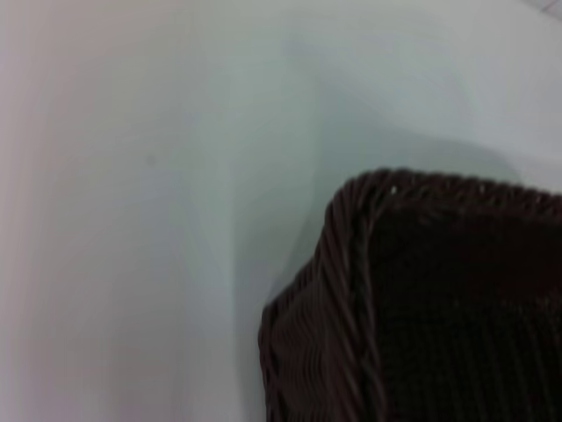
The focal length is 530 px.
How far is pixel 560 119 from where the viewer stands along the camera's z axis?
0.38 metres

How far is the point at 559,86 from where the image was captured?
1.275 feet
